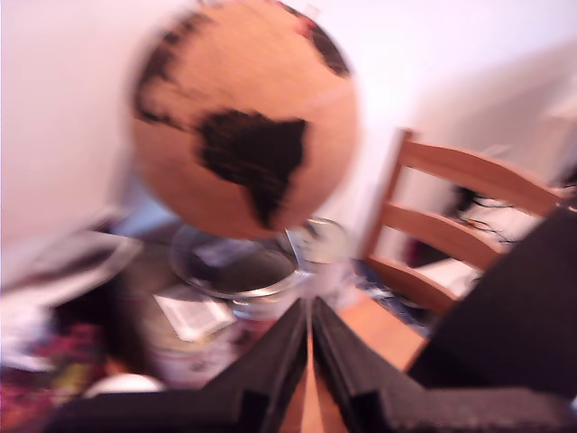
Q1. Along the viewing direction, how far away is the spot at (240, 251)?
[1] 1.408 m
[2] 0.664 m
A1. [2]

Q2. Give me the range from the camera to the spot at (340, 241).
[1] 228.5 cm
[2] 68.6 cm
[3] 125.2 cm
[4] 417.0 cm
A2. [2]

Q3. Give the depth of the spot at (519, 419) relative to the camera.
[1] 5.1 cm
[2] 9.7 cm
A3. [1]

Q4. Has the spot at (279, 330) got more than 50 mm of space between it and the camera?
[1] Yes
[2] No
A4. [1]

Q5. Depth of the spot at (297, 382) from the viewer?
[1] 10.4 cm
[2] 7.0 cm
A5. [1]

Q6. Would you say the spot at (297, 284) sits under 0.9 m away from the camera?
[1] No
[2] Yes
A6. [2]

